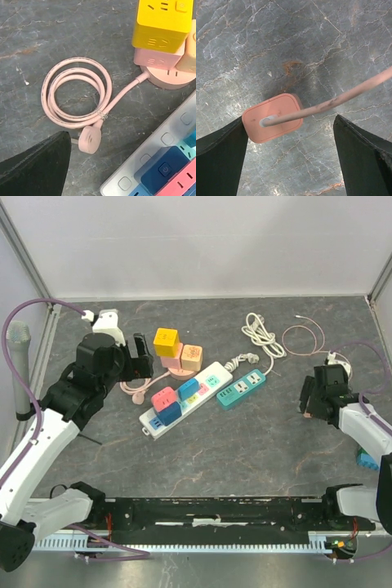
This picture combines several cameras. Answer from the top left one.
Query: How much greater is the camera distance to pixel (x=129, y=121) than to the pink plug located at (x=182, y=180)? [inches] Digits only.
Result: 6.2
Query: pixel (x=114, y=60) vs the dark blue plug located at (x=160, y=170), which is further away
Result: pixel (x=114, y=60)
Query: What's the distance from my viewpoint to the white power strip located at (x=184, y=119)? [inches] Digits only.
Result: 14.4
